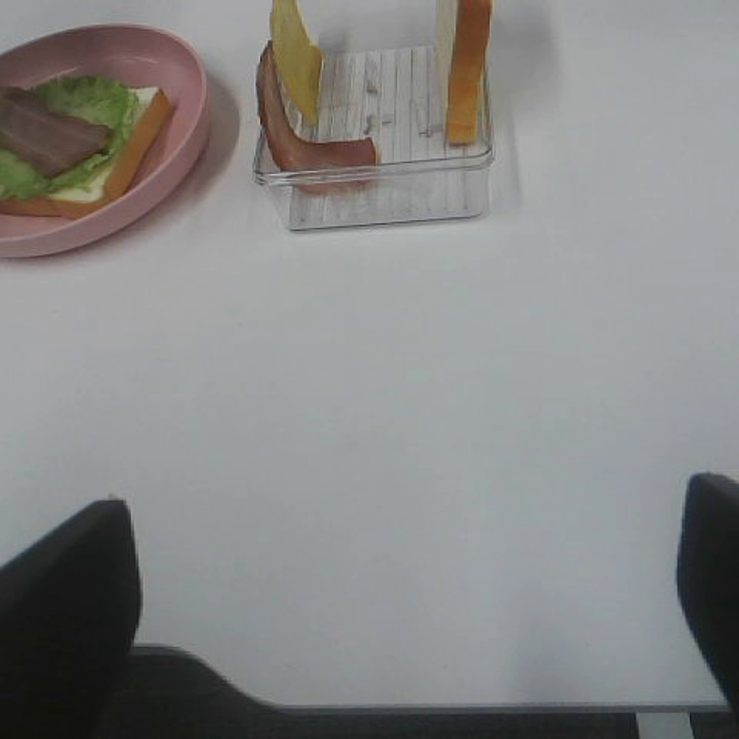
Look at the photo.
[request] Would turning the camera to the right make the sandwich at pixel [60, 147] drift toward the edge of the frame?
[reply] Yes.
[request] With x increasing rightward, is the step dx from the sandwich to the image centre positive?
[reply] Yes.
